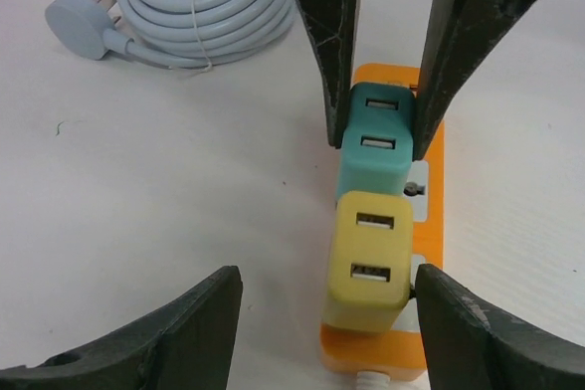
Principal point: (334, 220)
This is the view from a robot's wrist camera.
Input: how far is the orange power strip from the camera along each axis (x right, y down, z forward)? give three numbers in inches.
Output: 0.8, 2.0, 6.6
